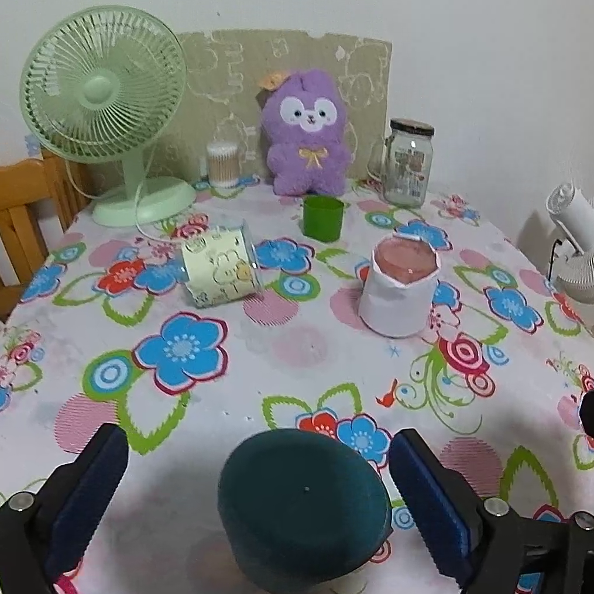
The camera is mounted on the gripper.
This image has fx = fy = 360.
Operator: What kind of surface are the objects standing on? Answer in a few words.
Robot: A table with a floral tablecloth
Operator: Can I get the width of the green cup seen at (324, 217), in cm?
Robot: Close to 5.0 centimetres.
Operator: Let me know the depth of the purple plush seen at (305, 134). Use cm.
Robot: Approximately 49.4 centimetres.
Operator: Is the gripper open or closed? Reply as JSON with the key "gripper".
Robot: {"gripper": "open"}
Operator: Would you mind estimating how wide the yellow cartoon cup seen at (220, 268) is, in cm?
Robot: Approximately 6.4 centimetres.
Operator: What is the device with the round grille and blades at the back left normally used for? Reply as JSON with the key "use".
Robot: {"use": "blowing air to cool people or a room"}
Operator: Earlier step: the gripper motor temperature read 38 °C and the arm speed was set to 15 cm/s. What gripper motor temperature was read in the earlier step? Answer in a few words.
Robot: 38 °C
